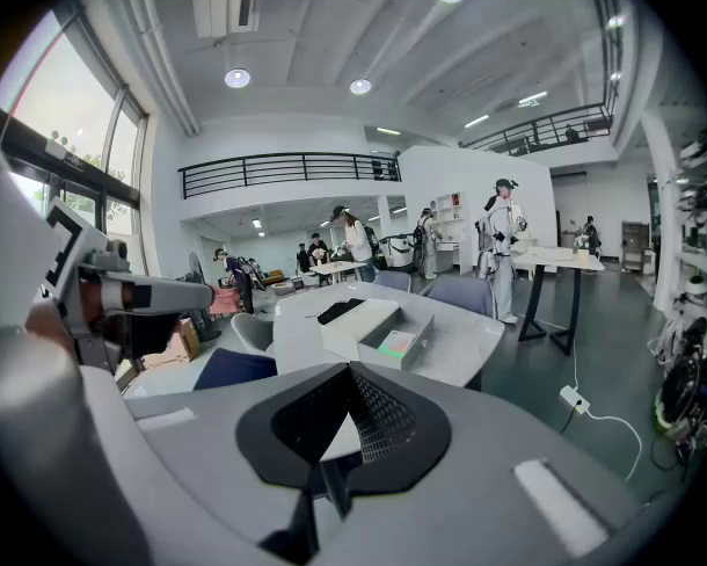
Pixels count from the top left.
In the comparison between the package at (396, 345) and the point at (250, 184), the closer to the camera is the package at (396, 345).
The distance between the lens and the container at (428, 331) is 47.5 centimeters.
Along the camera's viewing axis, the point at (489, 153) is 252.0 centimeters out.
The distance between the lens and the point at (264, 150) is 318.5 centimeters.
Measured from the camera, the point at (423, 200) is 411.6 centimeters away.
